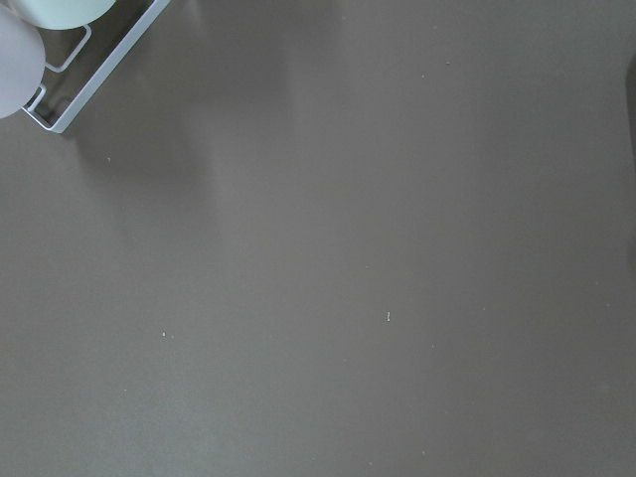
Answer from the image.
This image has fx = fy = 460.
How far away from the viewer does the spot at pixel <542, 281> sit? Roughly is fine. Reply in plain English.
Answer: 37 centimeters.
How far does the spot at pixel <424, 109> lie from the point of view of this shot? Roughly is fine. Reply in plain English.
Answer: Estimated at 37 centimeters.
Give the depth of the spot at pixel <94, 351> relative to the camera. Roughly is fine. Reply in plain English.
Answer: The spot at pixel <94, 351> sits about 39 centimeters away.
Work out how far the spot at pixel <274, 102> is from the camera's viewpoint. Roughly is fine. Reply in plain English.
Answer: The camera is 38 centimeters from the spot at pixel <274, 102>.
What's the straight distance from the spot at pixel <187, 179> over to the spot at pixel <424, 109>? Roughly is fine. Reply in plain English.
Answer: 20 centimeters or so.
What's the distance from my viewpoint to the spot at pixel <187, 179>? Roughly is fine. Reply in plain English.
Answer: Somewhere near 38 centimeters.
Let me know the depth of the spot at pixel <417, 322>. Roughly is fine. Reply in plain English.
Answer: It's roughly 38 centimeters from the lens.
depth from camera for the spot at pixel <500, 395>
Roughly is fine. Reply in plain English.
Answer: Close to 37 centimeters.
